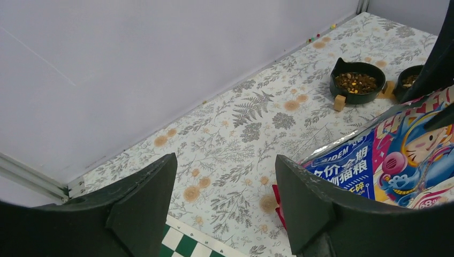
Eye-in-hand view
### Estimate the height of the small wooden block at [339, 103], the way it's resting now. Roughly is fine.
4 cm

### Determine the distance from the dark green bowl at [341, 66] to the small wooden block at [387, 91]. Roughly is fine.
13 cm

